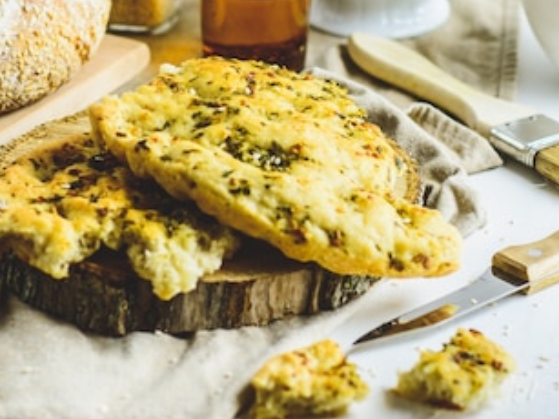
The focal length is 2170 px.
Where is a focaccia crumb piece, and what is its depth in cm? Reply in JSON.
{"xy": [304, 385], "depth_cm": 101.9}
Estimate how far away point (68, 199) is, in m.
1.077
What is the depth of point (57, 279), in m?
1.055
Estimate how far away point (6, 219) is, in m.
1.059
